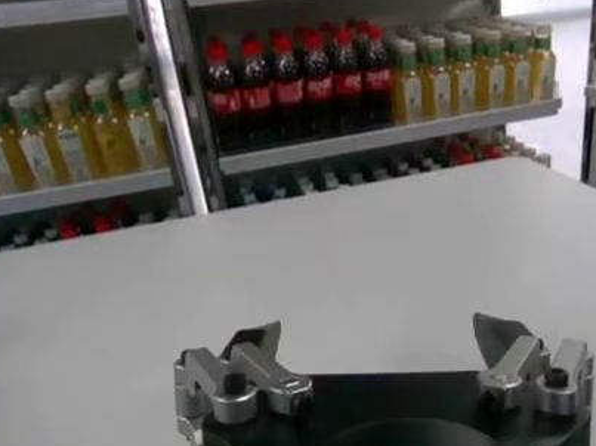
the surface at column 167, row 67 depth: 94.8 centimetres.
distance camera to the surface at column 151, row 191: 133.6 centimetres.
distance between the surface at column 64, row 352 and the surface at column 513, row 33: 116.4 centimetres.
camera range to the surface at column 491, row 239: 46.0 centimetres.
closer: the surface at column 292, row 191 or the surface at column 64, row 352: The surface at column 64, row 352.
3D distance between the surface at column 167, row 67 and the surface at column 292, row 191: 47.5 centimetres.
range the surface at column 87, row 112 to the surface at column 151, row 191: 27.9 centimetres.
